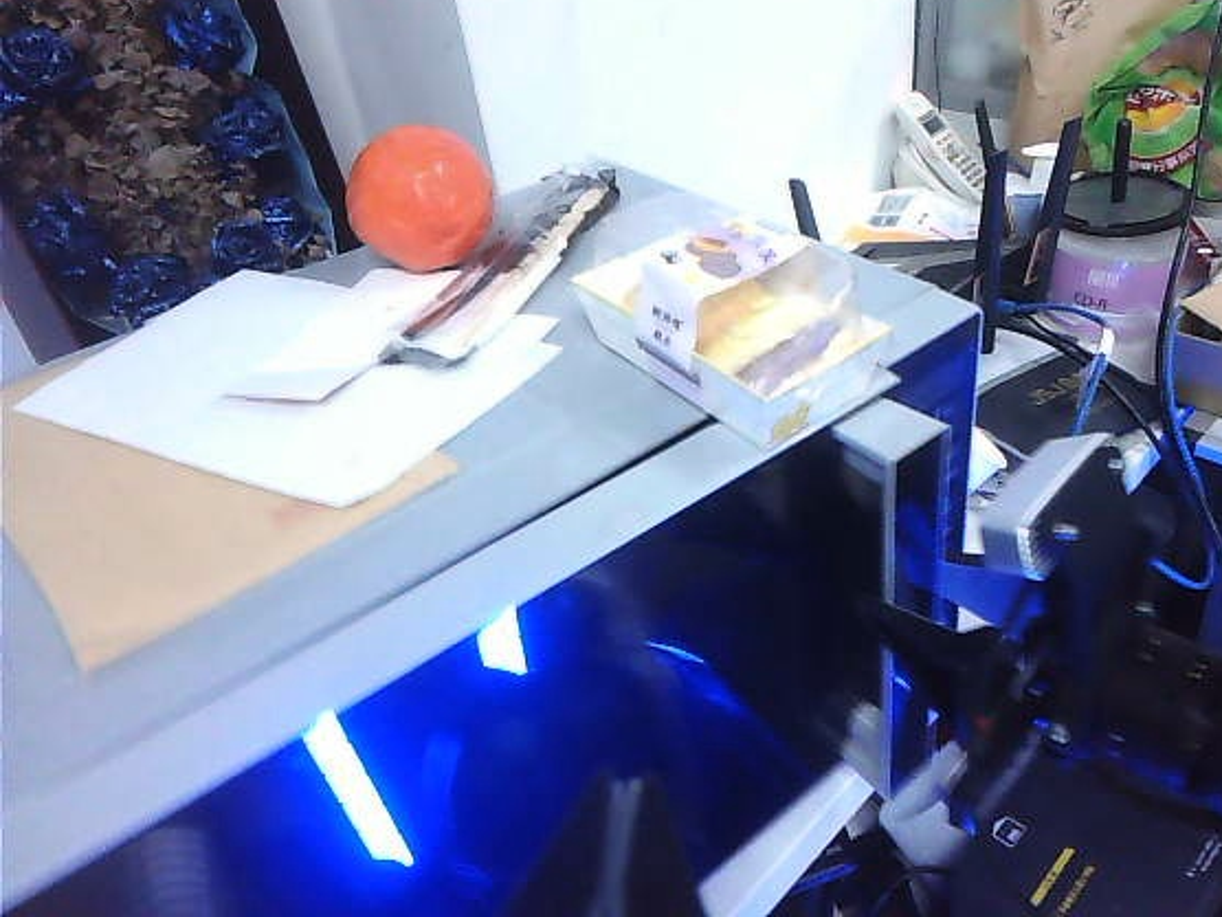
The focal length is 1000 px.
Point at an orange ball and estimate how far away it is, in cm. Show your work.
Position in the image: (418, 185)
Edges: (419, 126), (419, 271)
Apparent size = 271 - 126 = 145 px
True size ≈ 7.7 cm
Distance from the camera = focal length * true size / apparent size = 1000 * 7.7 / 145 = 53.1 cm
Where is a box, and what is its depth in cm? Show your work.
Position in the image: (691, 289)
Edges: (699, 232), (788, 438)
Apparent size = sqrt((788 - 699)^2 + (438 - 232)^2) = 224 px
True size ≈ 9.9 cm
Distance from the camera = focal length * true size / apparent size = 1000 * 9.9 / 224 = 44.2 cm
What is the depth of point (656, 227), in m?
0.595
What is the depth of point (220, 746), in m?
0.304
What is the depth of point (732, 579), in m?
0.421
